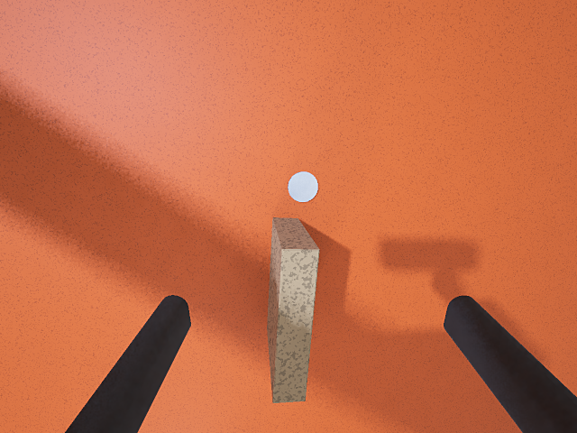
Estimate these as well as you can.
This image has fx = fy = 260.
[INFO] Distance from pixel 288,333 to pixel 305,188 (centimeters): 11.3 cm
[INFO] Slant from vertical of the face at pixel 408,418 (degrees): 90°
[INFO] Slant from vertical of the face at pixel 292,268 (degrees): 90°
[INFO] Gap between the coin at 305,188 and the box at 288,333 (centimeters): 1.4 cm
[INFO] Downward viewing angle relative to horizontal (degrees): 75°
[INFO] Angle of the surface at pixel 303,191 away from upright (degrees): 90°
